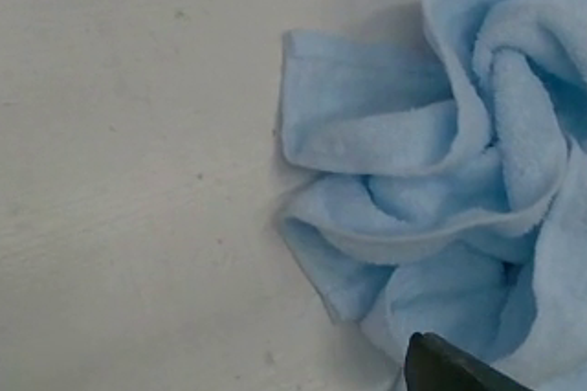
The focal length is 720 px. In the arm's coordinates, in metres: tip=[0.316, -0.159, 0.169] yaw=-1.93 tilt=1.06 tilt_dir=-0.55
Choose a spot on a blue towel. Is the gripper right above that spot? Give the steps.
Blue towel: pixel (520, 184)
Spot straight below the gripper: (89, 351)
Offset right in the image ≈ 0.163 m
Offset up in the image ≈ 0.069 m
Image right, in the arm's axes = (cos(yaw), sin(yaw)) = (cos(-1.93), sin(-1.93)) = (-0.352, -0.936)
Image up, in the arm's axes = (-sin(yaw), cos(yaw)) = (0.936, -0.352)
Move = offset right * image right + offset up * image up = 0.163 * (-0.352, -0.936) + 0.069 * (0.936, -0.352) = (0.007, -0.177) m
New position = tip + move = (0.316, -0.159) + (0.007, -0.177) = (0.323, -0.336) m
Distance to move = sqrt(0.007^2 + (-0.177)^2) = 0.177 m
Lined up (within 0.02 m)? 0.177 >= 0.02, so no
